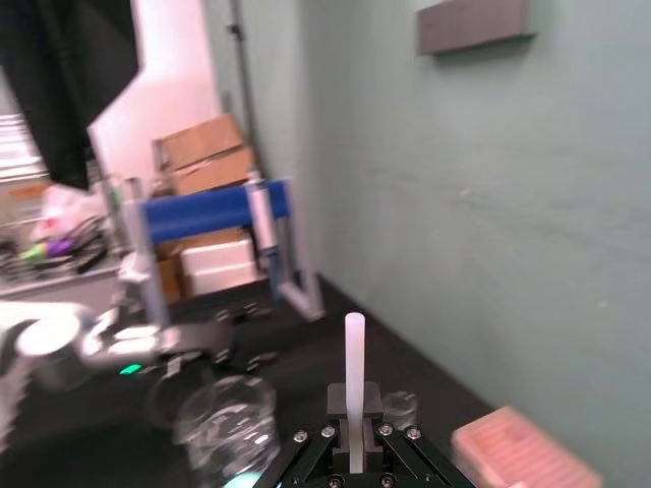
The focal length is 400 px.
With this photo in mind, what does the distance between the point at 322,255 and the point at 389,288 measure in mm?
468

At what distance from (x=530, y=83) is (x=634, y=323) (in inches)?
16.94

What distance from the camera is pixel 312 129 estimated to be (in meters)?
1.470

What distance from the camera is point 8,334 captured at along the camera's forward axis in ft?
1.630

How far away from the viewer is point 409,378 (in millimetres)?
616

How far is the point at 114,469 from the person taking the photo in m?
0.490

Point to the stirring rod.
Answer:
[353, 369]

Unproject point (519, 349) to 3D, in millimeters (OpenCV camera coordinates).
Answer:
(403, 210, 847)

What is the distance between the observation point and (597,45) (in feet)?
1.910

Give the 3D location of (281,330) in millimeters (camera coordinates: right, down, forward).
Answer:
(-92, 154, 767)

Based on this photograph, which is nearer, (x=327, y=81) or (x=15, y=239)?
(x=327, y=81)

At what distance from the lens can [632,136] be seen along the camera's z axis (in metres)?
0.569

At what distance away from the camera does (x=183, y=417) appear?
0.408 metres

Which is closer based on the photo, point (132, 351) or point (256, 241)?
point (132, 351)

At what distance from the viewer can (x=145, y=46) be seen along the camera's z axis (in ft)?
7.800

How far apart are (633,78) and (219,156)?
5.374 ft

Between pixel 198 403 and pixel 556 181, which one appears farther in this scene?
pixel 556 181

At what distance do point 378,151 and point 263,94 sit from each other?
0.925 m
